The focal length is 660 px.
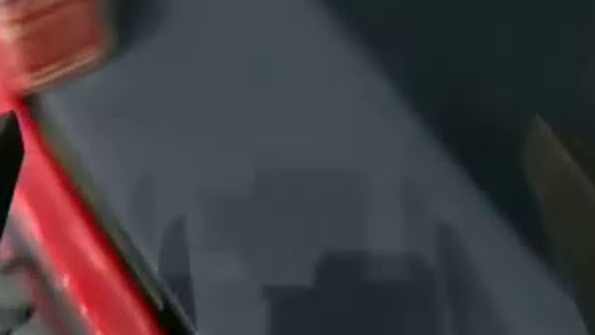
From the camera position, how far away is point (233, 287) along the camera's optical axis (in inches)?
9.56

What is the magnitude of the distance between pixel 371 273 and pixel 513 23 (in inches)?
5.53

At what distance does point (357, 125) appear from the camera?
0.278 metres

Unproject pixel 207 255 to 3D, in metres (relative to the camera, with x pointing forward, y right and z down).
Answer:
(0.246, -0.034, 0.033)

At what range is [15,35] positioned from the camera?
21.3cm

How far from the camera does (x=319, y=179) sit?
0.266 metres

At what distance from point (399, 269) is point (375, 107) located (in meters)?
0.069

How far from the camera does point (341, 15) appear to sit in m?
0.299

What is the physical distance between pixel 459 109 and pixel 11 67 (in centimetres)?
18.4

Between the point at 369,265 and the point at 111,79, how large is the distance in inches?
5.05

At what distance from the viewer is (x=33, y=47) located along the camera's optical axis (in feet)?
0.736

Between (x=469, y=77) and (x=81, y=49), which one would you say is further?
(x=469, y=77)

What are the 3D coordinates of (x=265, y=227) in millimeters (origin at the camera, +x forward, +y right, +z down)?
(254, -13, 23)

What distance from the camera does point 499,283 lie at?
26.2 cm

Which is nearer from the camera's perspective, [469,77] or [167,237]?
[167,237]

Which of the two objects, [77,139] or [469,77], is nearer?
[77,139]

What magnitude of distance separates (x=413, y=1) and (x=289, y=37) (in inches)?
2.47

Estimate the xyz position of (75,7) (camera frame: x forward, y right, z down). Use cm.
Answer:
(21.8, -7.6, -5.5)

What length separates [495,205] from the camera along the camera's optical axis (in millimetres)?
275

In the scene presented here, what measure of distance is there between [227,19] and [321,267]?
11.6cm

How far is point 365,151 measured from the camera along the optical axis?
274 mm
